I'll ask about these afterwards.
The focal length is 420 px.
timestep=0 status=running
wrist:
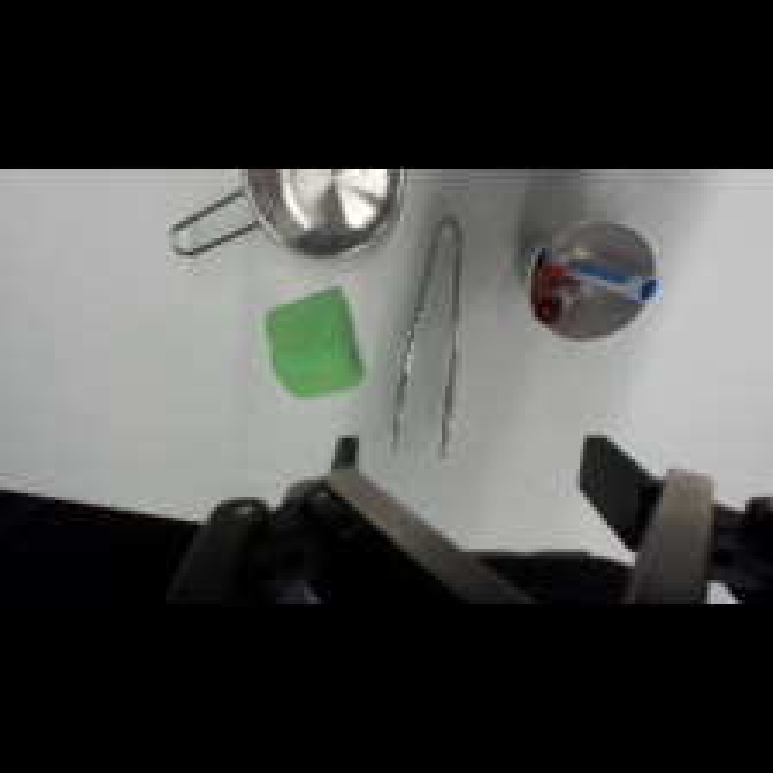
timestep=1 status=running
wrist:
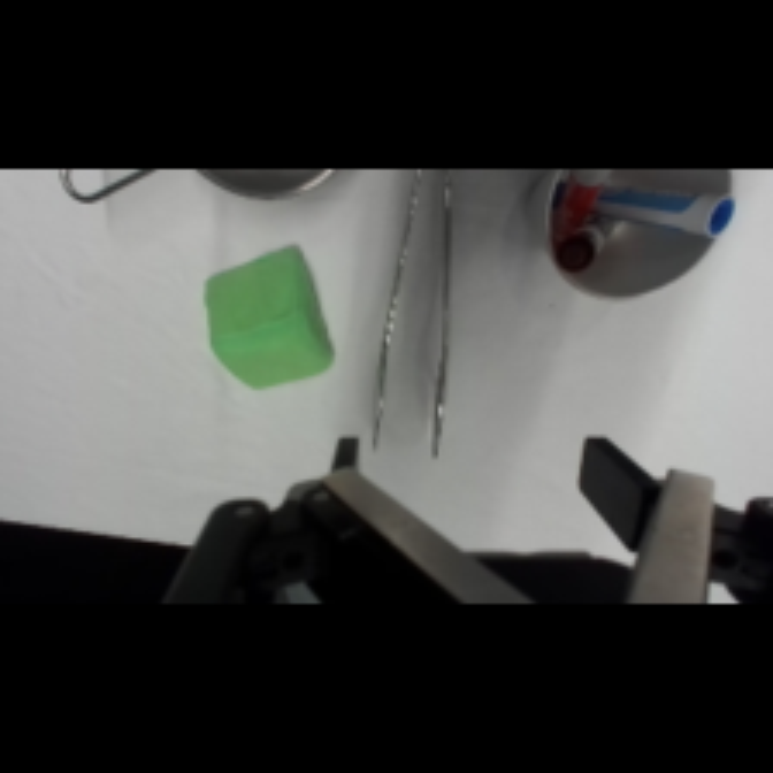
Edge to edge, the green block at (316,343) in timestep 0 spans 8.2cm.
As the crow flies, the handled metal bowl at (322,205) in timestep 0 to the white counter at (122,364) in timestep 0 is 29.1cm.
